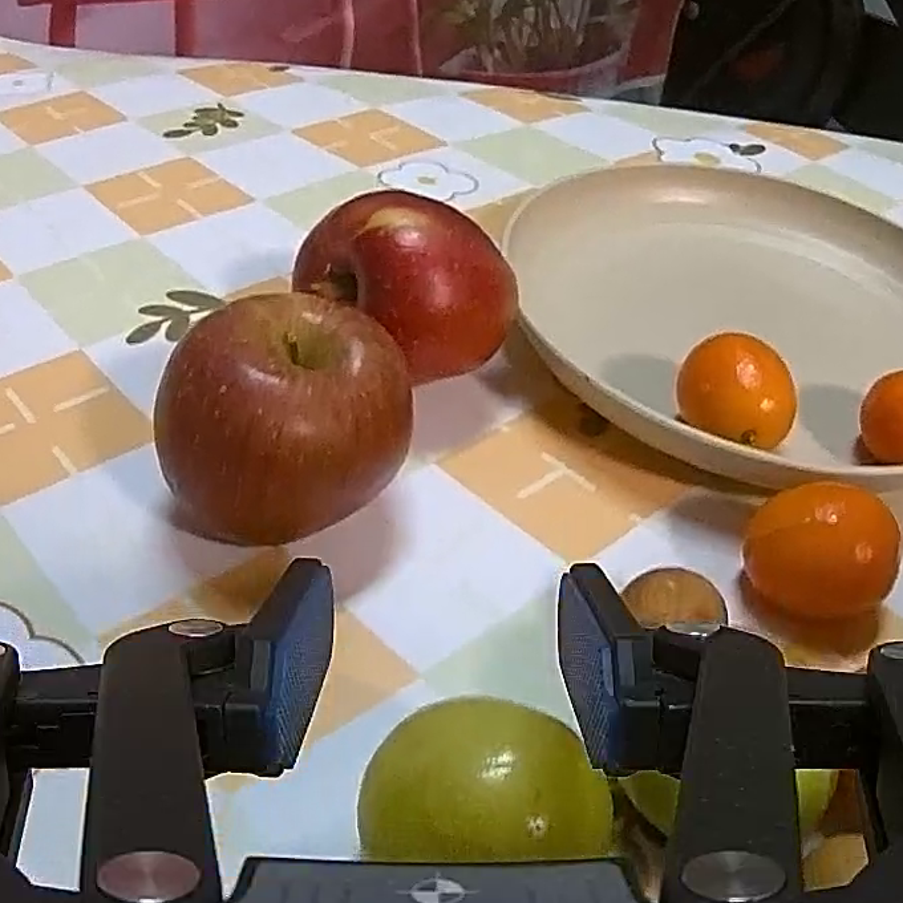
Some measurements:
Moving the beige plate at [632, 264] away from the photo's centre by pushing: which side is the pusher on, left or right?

Left.

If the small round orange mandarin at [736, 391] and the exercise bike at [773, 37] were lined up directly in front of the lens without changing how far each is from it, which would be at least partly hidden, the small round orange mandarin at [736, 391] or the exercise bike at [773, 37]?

The exercise bike.

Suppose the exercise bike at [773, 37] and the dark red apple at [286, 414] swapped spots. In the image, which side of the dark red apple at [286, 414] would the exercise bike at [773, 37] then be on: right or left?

Left.

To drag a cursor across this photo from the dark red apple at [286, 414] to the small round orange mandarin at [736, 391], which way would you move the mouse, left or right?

Right.

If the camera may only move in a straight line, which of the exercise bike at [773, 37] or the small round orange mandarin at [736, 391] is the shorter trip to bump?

The small round orange mandarin.

